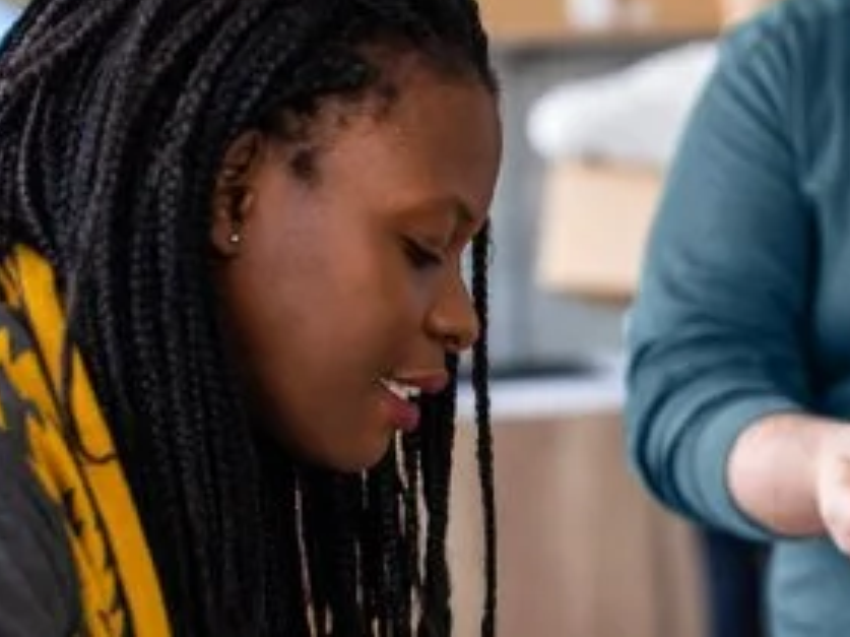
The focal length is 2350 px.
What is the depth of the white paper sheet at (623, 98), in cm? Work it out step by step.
Endpoints: (525, 128), (713, 67)
Physical size ≈ 32.3 cm
Size in the image = √((713 − 525)² + (128 − 67)²) = 198 px
Distance from the camera = focal length × physical size ÷ size in the image = 2350 × 32.3 ÷ 198 = 383.4 cm
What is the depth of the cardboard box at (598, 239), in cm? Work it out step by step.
Endpoints: (598, 162), (598, 300)
Physical size ≈ 23.6 cm
Size in the image = 300 − 162 = 138 px
Distance from the camera = focal length × physical size ÷ size in the image = 2350 × 23.6 ÷ 138 = 401.9 cm
